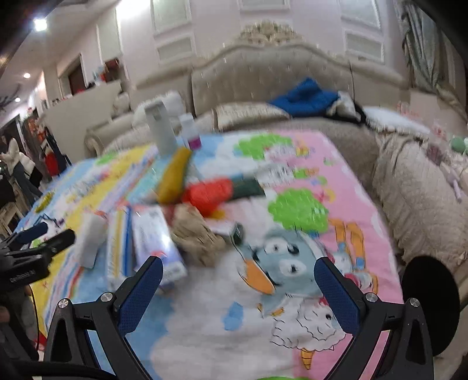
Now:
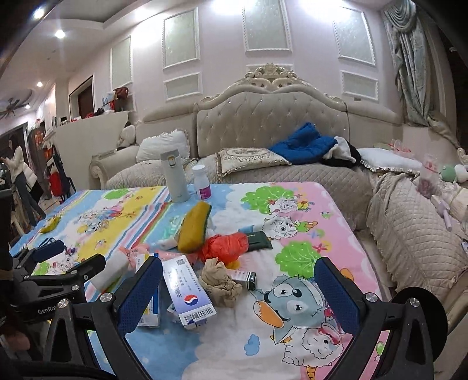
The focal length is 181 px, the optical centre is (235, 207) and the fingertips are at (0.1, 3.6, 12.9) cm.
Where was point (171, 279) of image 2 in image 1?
[139, 234]
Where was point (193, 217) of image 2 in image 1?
[172, 165]
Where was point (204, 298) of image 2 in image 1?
[174, 255]
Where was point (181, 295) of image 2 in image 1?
[146, 250]
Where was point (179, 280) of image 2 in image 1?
[148, 234]
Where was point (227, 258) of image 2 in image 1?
[207, 206]
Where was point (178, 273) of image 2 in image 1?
[149, 226]
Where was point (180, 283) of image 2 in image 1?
[149, 237]
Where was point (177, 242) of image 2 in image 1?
[157, 195]
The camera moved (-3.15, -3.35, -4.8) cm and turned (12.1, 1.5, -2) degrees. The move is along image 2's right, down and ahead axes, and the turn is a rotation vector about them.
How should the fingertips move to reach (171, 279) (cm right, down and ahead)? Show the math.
Match in image 1: (139, 234)
Lens distortion: noticeable, but triangulation still works here
Without the rotation = (139, 234) rotated by (-12.1, -1.5, 2) degrees = (126, 272)
Disparity in x = 126 − 171 = -45 px
Pixels from centre = 126 − 235 = -109 px
Depth = (focal length × move right − pixels from centre × move ahead) ÷ disparity = (181 × (-3.15) − (-109) × (-4.8)) ÷ (-45) = (-570.15 − 523.2) ÷ (-45) = -1093.35 ÷ (-45) = 24.3 cm
Right of the camera ≈ -9.6 cm
Down from the camera ≈ 10.7 cm
Offset = (right, down, depth) − fingertips = (-9.6, 10.7, 24.3) − (0.1, 3.6, 12.9) = (-9.7, 7.1, 11.4) cm
Between the fingers? no
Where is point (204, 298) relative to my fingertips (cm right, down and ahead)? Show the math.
Match in image 1: (174, 255)
Lens distortion: noticeable, but triangulation still works here
Without the rotation = (174, 255) rotated by (-12.1, -1.5, 2) degrees = (161, 297)
Disparity in x = 161 − 204 = -43 px
Pixels from centre = 161 − 235 = -74 px
Depth = (focal length × move right − pixels from centre × move ahead) ÷ disparity = (181 × (-3.15) − (-74) × (-4.8)) ÷ (-43) = (-570.15 − 355.2) ÷ (-43) = -925.35 ÷ (-43) = 21.5 cm
Right of the camera ≈ -4.1 cm
Down from the camera ≈ 12.0 cm
Offset = (right, down, depth) − fingertips = (-4.1, 12.0, 21.5) − (0.1, 3.6, 12.9) = (-4.2, 8.4, 8.6) cm
Between the fingers? no
